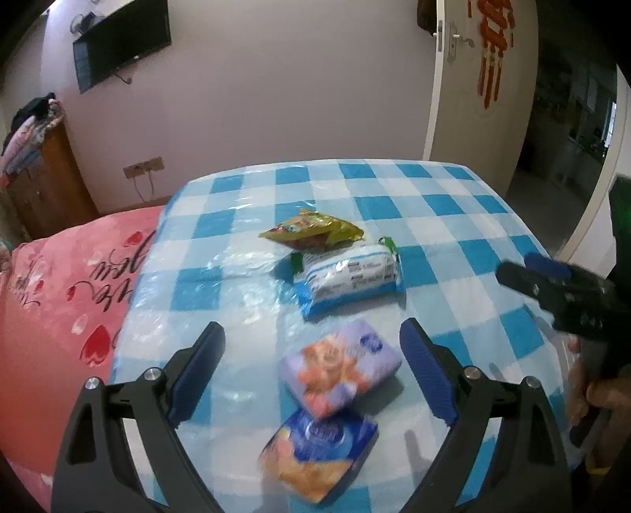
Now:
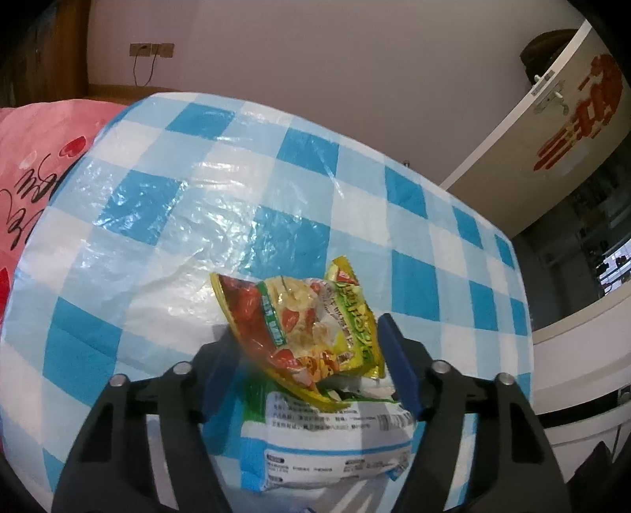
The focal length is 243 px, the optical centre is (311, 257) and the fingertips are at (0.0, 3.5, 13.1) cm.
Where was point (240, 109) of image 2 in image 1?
[245, 171]
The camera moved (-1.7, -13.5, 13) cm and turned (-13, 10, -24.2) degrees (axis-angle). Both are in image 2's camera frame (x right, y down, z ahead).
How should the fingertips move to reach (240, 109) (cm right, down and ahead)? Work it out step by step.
In image 1: (245, 171)
Lens distortion: too large to triangulate
Depth by eye ≈ 21.6 cm
Right of the camera ≈ -7.6 cm
Down from the camera ≈ -15.8 cm
From the fingertips = (right, down, depth) - fingertips = (-7.6, -15.8, 21.6) - (0.0, 3.5, 13.1) = (-7.6, -19.3, 8.5) cm
Between the fingers? no
